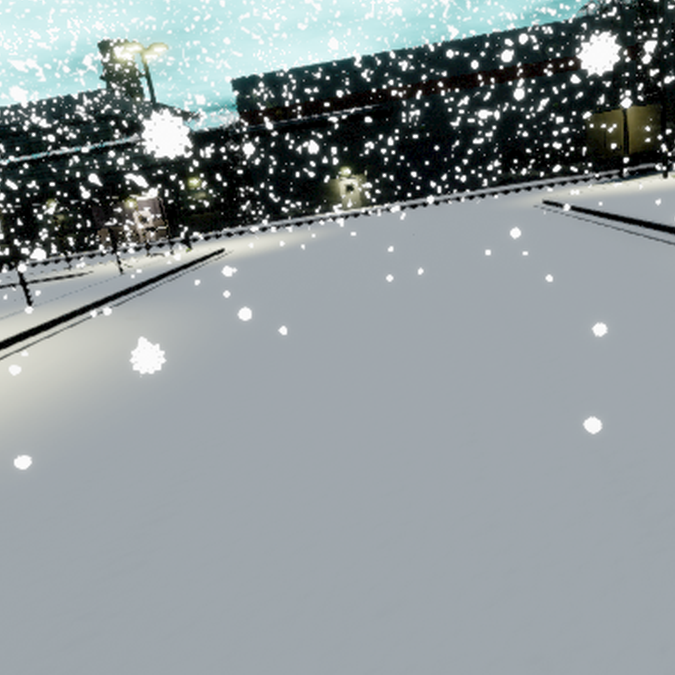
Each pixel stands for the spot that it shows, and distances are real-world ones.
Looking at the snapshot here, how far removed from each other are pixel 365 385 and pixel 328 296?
621 cm

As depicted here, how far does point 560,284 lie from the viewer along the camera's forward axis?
1028cm

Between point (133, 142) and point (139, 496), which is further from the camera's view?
point (133, 142)

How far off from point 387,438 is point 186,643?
259 cm

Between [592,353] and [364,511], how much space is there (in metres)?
3.87

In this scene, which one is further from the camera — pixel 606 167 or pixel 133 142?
pixel 133 142

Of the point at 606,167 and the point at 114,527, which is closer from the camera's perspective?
the point at 114,527

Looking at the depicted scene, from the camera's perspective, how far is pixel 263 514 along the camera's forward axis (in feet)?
15.2

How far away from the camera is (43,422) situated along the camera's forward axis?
7956mm

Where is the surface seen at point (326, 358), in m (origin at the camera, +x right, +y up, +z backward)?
(-0.12, -0.31, -8.40)

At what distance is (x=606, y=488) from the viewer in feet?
13.2

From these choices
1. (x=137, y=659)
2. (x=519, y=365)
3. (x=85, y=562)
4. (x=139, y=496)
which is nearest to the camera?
(x=137, y=659)

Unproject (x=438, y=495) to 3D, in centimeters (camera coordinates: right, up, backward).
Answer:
(80, -123, -439)

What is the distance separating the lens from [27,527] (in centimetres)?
521

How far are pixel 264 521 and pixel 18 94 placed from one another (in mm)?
4287

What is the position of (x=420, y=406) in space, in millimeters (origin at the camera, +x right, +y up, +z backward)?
(919, -744, -6074)

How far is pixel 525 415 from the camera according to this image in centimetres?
540

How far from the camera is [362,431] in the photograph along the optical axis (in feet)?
18.8

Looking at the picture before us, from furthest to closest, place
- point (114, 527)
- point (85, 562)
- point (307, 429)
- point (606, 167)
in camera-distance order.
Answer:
point (606, 167) > point (307, 429) > point (114, 527) > point (85, 562)

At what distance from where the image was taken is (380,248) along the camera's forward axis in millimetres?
19887

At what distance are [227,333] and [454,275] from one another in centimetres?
531

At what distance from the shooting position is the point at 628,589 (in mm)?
3098

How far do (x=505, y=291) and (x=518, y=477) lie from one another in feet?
21.9
